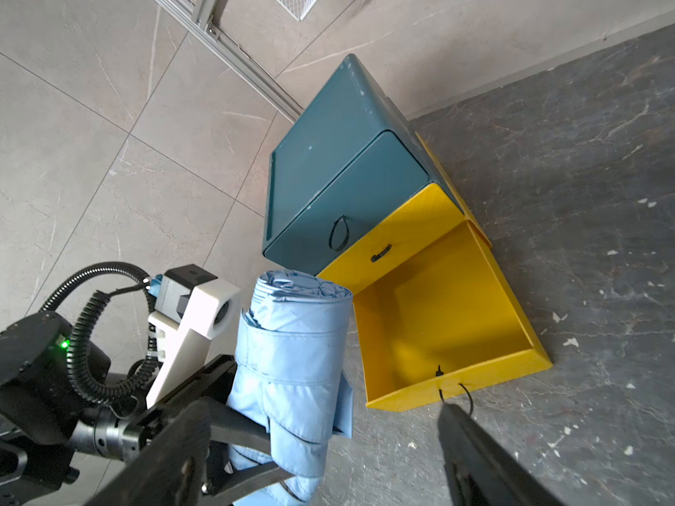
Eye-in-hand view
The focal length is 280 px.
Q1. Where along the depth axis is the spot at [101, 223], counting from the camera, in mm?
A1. 569mm.

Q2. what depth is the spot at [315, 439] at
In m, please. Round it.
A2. 0.16m.

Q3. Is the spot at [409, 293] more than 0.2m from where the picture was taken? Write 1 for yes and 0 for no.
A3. 1

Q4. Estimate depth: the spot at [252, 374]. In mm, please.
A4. 159mm.

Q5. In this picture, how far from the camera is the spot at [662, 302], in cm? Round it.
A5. 25cm.

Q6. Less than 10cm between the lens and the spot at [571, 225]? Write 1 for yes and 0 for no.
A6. 0

